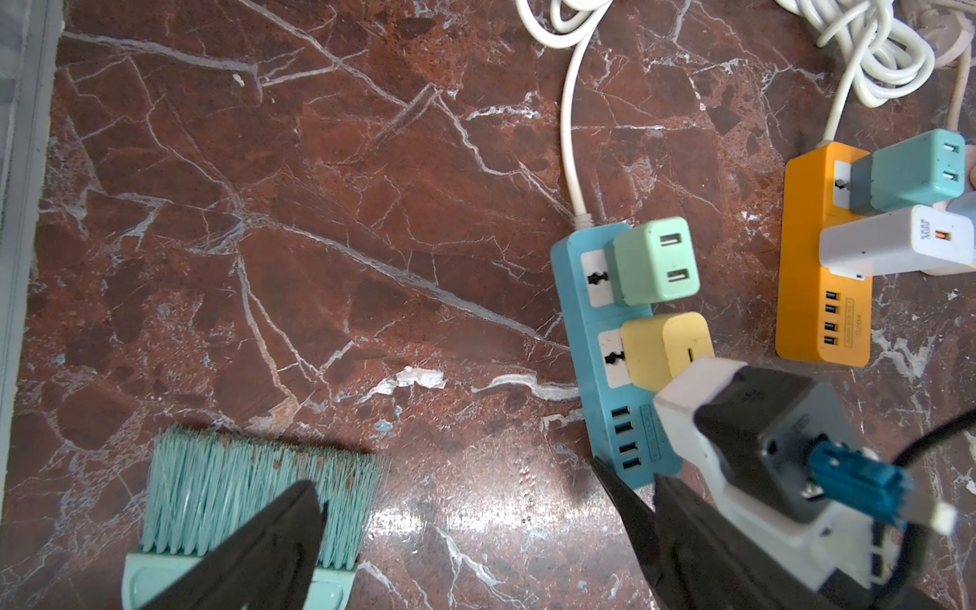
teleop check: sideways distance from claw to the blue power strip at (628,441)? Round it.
9 centimeters to the right.

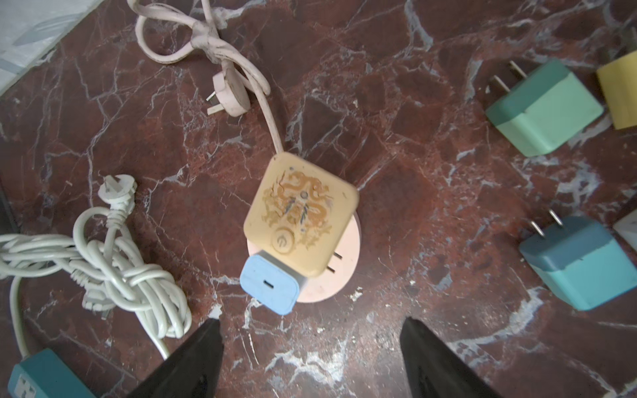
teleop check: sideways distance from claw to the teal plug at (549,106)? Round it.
16 centimeters to the right.

